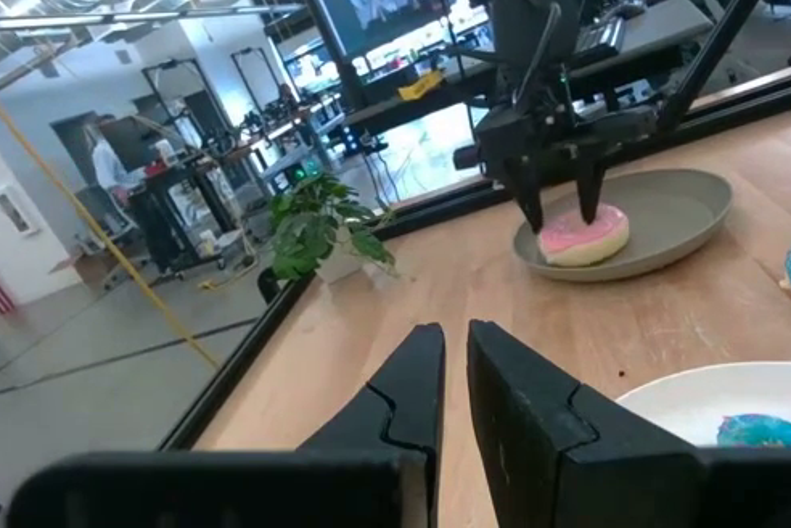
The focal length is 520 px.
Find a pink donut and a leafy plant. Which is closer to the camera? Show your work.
Pink donut: at (577, 243), depth ~ 45.7 cm
Leafy plant: at (320, 208), depth ~ 66.8 cm
Comparison: 45.7 < 66.8
Answer: pink donut
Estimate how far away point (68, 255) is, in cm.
479.9
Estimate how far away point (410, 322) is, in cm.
52.2
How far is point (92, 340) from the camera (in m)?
3.66
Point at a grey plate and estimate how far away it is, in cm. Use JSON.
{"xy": [674, 203], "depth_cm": 49.5}
